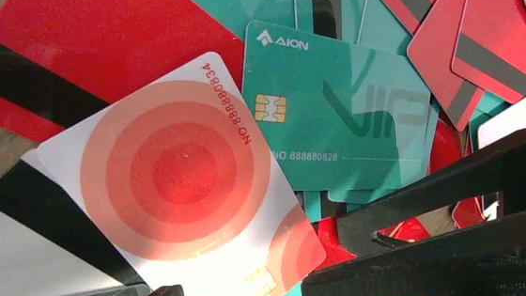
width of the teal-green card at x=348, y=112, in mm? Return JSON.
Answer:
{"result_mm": 54}
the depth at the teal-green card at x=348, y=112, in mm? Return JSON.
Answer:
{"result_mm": 137}
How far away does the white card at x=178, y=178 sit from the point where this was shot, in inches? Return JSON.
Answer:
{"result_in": 4.3}
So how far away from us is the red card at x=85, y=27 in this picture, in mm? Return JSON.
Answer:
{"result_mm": 92}
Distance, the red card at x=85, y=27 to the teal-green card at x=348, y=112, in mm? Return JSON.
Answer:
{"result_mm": 86}
